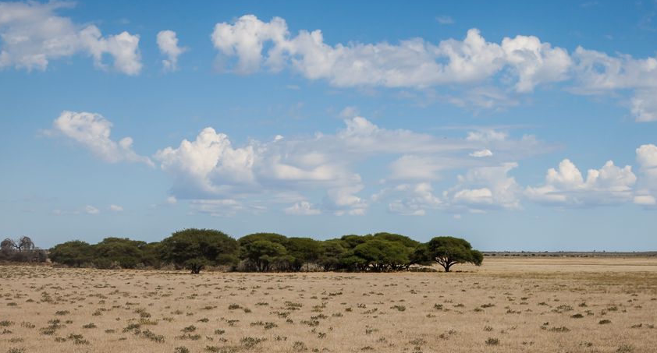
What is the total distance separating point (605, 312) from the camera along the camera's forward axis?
3245cm

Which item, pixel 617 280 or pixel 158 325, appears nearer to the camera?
pixel 158 325

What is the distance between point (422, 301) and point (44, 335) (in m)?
24.6

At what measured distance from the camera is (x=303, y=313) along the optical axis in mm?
33070

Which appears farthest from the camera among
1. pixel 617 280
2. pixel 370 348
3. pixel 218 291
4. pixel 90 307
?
pixel 617 280

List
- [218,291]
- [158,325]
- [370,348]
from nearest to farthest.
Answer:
[370,348] → [158,325] → [218,291]

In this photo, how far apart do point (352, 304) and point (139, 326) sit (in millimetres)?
15964

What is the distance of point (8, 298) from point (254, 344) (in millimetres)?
27718

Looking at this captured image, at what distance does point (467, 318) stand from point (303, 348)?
491 inches

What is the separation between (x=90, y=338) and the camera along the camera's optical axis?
23.5 meters

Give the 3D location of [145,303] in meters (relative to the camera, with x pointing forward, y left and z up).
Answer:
(38.86, 11.70, -8.15)

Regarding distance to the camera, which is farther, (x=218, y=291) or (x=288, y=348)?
(x=218, y=291)

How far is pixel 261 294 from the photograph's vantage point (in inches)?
1889

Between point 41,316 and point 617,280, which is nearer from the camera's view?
point 41,316

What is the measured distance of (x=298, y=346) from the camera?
21512 mm

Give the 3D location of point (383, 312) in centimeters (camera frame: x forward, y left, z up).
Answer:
(3321, -303, -753)

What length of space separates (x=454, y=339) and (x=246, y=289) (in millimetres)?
32760

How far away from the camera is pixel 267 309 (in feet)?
116

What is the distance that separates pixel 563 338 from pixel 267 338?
38.0 feet

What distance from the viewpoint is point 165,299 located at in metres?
42.1

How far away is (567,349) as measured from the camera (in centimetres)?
2085

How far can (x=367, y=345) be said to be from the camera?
21.9 meters

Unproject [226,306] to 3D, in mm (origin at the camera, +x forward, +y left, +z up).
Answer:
(37019, 6217, -7970)
